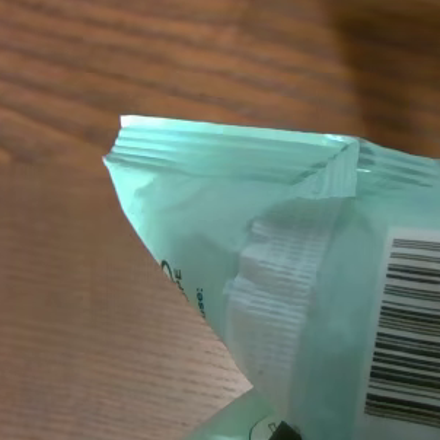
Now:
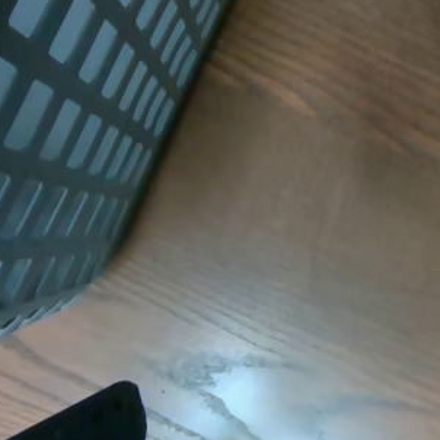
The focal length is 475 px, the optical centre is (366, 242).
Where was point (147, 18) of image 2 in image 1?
out of view
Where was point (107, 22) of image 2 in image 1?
out of view
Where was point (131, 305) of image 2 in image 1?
out of view
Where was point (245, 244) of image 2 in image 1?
out of view
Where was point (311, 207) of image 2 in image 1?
[41, 314]
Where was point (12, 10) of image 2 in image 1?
out of view
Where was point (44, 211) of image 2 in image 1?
out of view
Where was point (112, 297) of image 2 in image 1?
out of view
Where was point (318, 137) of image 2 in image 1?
[19, 192]
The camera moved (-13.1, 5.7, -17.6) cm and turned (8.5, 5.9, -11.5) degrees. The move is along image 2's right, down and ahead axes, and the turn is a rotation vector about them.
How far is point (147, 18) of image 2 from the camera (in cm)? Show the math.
In image 1: out of view, so can't triangulate
Estimated depth: about 23.4 cm
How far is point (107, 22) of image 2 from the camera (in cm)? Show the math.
In image 1: out of view, so can't triangulate
Estimated depth: about 20.1 cm
